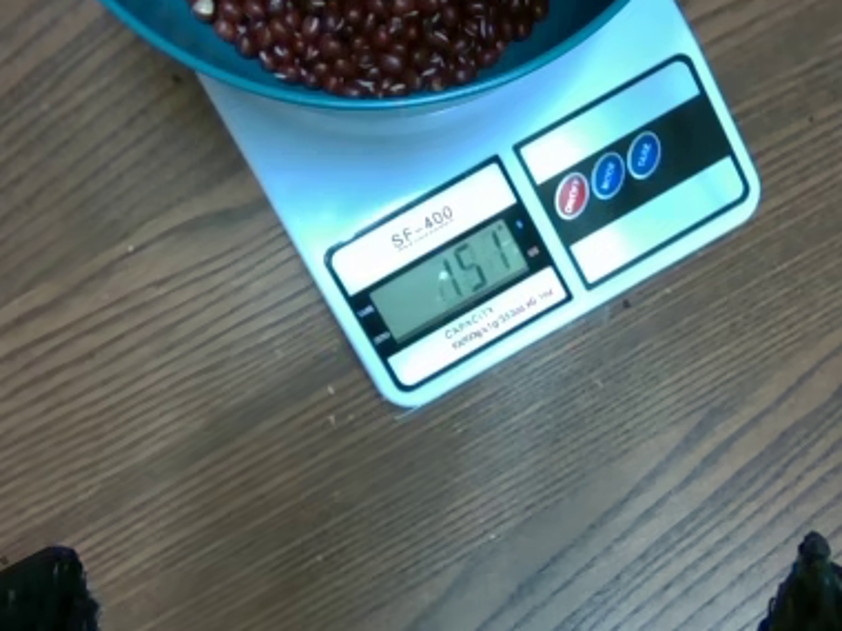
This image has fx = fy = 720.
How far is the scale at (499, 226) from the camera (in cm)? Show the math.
Real size ≈ 15.1 cm
Opposite edges: (300, 249), (690, 31)
Apparent size = √((690 − 300)² + (249 − 31)²) = 447 px
Depth = focal length × real size / apparent size = 720 × 15.1 / 447 = 24.3 cm
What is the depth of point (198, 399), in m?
0.257
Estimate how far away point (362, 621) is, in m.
0.262
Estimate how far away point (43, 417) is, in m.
0.254
